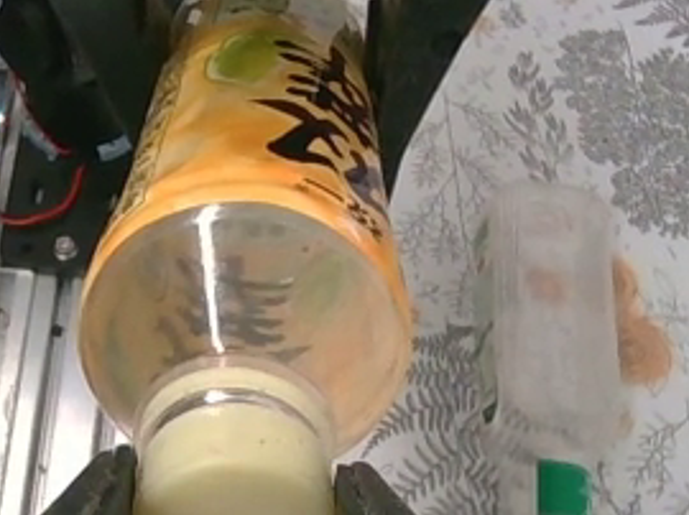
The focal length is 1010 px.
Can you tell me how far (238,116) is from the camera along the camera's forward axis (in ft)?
0.64

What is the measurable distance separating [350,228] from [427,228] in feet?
1.32

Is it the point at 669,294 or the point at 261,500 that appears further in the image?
the point at 669,294

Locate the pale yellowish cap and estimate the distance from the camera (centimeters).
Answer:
(233,511), 13.4 centimeters

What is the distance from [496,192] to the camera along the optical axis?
21.11 inches

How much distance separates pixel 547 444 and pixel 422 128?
22.2 centimetres

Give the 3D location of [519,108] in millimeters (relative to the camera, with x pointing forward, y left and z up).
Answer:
(628, -104, 89)

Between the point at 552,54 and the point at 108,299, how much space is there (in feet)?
1.75

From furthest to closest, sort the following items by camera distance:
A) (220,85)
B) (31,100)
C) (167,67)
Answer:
(31,100) → (167,67) → (220,85)

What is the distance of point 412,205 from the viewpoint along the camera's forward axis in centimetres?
57.9

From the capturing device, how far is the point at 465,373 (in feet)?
1.74

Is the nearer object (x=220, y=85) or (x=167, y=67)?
(x=220, y=85)

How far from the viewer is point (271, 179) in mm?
173

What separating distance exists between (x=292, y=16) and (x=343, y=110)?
41mm

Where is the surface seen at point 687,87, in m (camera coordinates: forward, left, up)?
(0.659, -0.212, 0.104)

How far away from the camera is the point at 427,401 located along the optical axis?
51.7cm

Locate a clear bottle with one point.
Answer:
(549,345)

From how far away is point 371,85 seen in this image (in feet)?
0.88

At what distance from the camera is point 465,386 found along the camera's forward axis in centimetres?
52.5
